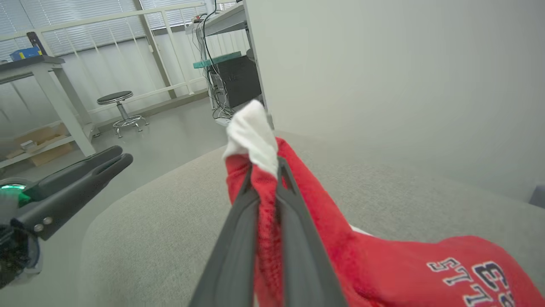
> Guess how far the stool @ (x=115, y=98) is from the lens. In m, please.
2.194 m
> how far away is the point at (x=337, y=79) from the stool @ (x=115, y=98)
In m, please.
2.429 m
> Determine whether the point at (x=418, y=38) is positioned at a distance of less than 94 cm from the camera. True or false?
True
